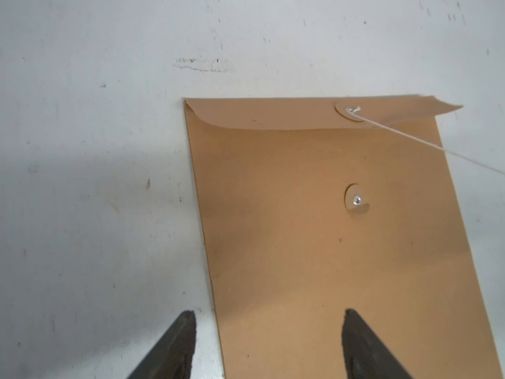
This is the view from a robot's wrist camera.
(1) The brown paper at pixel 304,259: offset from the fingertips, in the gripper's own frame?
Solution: Right 3.8 cm; down 4.1 cm; forward 6.6 cm.
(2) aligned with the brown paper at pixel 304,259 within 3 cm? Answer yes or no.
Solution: No.
